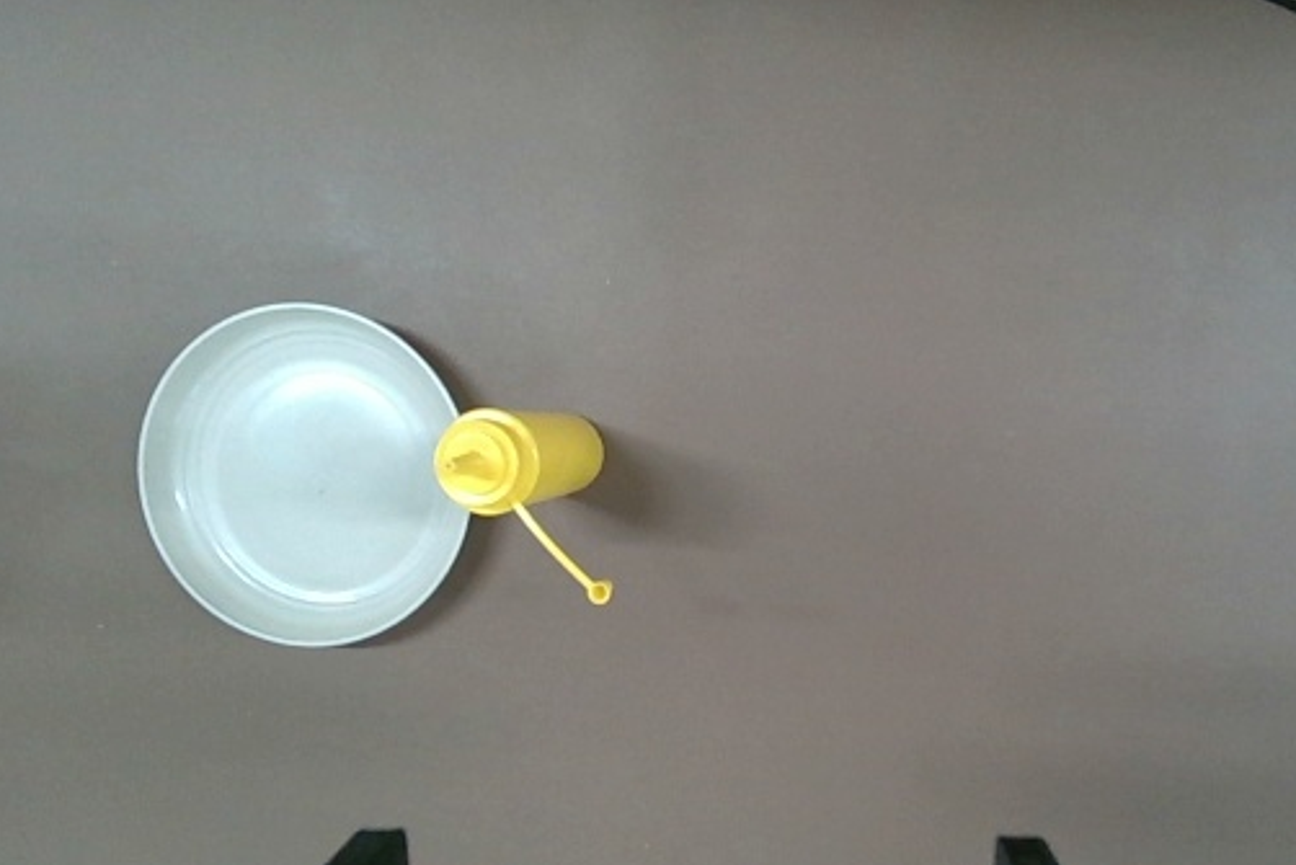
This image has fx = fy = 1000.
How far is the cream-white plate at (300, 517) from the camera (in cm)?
57.5
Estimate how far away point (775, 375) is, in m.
0.573
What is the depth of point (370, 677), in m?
0.605
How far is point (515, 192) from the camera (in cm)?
57.3
